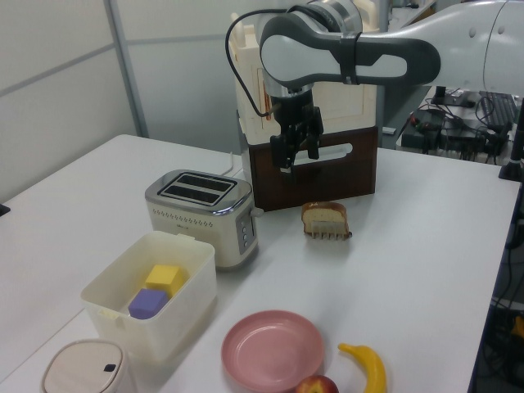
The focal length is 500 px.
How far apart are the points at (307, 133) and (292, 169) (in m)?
0.077
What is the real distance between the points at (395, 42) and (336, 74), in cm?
9.2
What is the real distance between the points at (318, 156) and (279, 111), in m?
0.155
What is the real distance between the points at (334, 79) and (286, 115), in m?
0.203
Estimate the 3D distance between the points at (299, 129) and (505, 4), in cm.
40.2
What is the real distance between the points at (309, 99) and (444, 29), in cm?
30.4
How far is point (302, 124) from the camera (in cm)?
92.1
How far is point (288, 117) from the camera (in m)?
0.877
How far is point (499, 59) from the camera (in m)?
0.579
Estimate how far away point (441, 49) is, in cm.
60.4
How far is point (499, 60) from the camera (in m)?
0.580
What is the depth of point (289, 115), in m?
0.874
